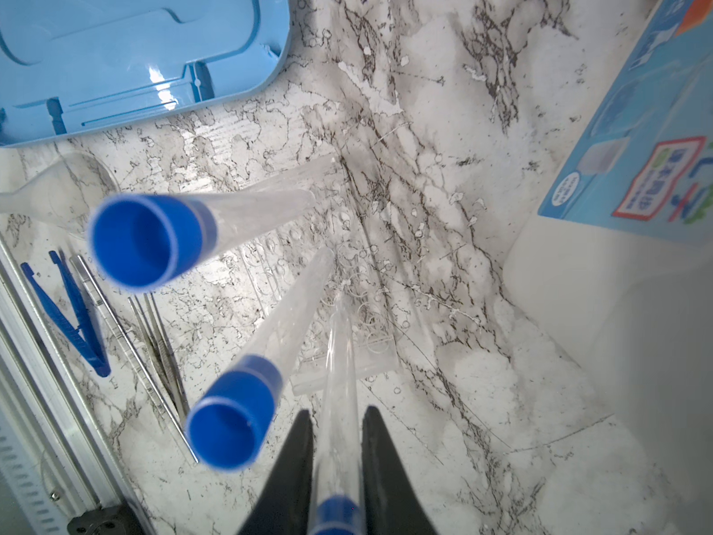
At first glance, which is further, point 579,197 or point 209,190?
point 209,190

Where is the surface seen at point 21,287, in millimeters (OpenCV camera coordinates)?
(-282, 16, 227)

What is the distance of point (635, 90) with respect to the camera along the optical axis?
151 millimetres

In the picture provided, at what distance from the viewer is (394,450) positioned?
0.257 ft

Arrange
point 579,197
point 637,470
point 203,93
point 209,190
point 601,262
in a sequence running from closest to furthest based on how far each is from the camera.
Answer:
point 601,262
point 579,197
point 203,93
point 209,190
point 637,470

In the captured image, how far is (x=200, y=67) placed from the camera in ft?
0.59

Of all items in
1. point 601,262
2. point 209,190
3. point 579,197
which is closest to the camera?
point 601,262

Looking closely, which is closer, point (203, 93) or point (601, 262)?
point (601, 262)

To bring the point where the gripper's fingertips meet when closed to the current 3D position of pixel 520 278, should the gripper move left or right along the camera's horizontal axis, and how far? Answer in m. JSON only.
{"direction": "right", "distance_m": 0.103}

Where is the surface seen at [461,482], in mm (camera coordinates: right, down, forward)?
(86, 168, 265)

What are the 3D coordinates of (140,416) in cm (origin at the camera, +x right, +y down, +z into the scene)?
(-19.5, 12.6, 25.7)

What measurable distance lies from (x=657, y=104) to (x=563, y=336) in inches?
3.89

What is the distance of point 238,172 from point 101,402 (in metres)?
0.24

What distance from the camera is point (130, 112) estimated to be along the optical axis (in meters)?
0.18

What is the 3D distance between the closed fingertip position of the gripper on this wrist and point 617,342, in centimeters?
9.8

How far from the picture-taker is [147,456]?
0.27m

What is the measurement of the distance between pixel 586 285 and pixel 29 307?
386 millimetres

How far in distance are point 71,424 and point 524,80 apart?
17.61 inches

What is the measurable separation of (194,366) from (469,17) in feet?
0.99

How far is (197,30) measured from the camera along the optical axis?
174mm

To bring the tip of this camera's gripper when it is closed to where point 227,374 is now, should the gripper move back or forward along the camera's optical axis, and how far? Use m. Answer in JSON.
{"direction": "back", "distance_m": 0.032}

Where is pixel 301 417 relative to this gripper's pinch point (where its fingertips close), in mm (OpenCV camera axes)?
(-7, -6, -8)

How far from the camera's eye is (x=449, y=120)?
19.2 cm

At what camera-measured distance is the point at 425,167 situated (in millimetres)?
199

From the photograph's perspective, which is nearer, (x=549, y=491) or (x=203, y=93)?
(x=203, y=93)

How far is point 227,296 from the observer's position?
22.5cm

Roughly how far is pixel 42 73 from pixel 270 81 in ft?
0.53
